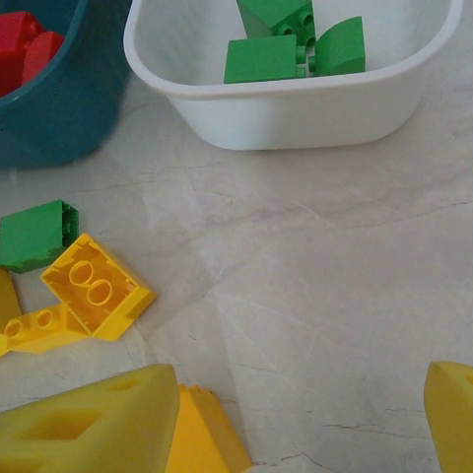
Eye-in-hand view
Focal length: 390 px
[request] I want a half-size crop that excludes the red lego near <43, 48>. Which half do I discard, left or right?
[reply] left
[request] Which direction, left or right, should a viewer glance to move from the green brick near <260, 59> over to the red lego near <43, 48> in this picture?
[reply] left
